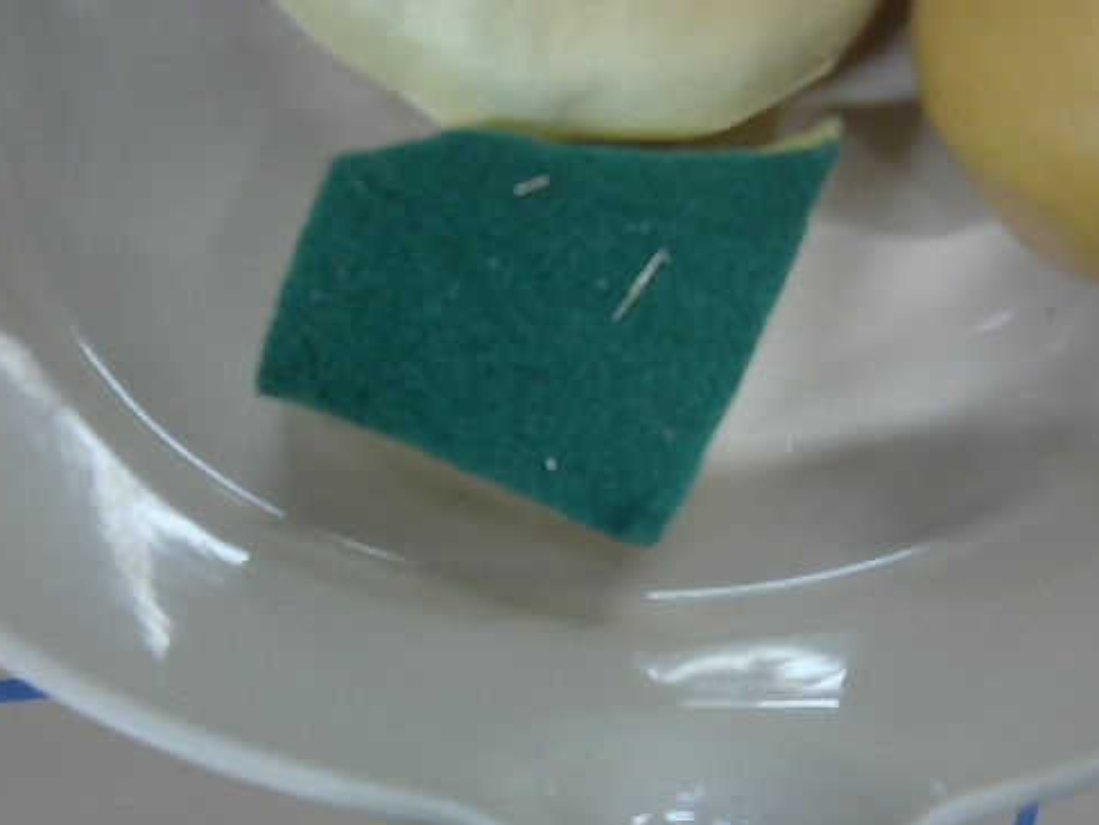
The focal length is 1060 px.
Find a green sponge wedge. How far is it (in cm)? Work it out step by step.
Position in the image: (532, 310)
Opposite edges: (328, 170), (754, 346)
Size in pixels = sqrt((754 - 328)^2 + (346 - 170)^2) = 461 px
Actual size ≈ 6.7 cm
Depth = focal length * actual size / size in pixels = 1060 * 6.7 / 461 = 15.4 cm
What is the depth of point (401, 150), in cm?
15.1
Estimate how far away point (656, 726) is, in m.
0.143
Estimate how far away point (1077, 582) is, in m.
0.166
